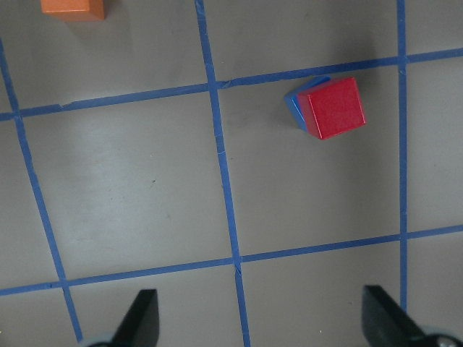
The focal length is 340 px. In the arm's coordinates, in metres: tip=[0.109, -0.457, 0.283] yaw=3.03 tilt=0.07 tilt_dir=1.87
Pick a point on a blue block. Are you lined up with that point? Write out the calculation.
Blue block: at (291, 97)
Spot straight below the gripper: (235, 178)
Offset right in the image ≈ 0.063 m
Offset up in the image ≈ 0.102 m
Image right, in the arm's axes = (cos(yaw), sin(yaw)) = (cos(3.03), sin(3.03)) = (-0.994, 0.111)
Image up, in the arm's axes = (-sin(yaw), cos(yaw)) = (-0.111, -0.994)
Move = offset right · image right + offset up · image up = 0.063 · (-0.994, 0.111) + 0.102 · (-0.111, -0.994) = (-0.074, -0.094) m
Target = tip + move = (0.109, -0.457) + (-0.074, -0.094) = (0.035, -0.551) m
Distance to move = √((-0.074)² + (-0.094)²) = 0.120 m
Lined up (within 0.02 m)? 0.120 ≥ 0.02, so no
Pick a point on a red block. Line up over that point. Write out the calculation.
Red block: at (331, 108)
Spot straight below the gripper: (235, 178)
Offset right in the image ≈ 0.093 m
Offset up in the image ≈ 0.088 m
Image right, in the arm's axes = (cos(yaw), sin(yaw)) = (cos(3.03), sin(3.03)) = (-0.994, 0.111)
Image up, in the arm's axes = (-sin(yaw), cos(yaw)) = (-0.111, -0.994)
Move = offset right · image right + offset up · image up = 0.093 · (-0.994, 0.111) + 0.088 · (-0.111, -0.994) = (-0.102, -0.077) m
Target = tip + move = (0.109, -0.457) + (-0.102, -0.077) = (0.007, -0.534) m
Distance to move = √((-0.102)² + (-0.077)²) = 0.128 m
Lined up already (within 0.02 m)? 0.128 ≥ 0.02, so no
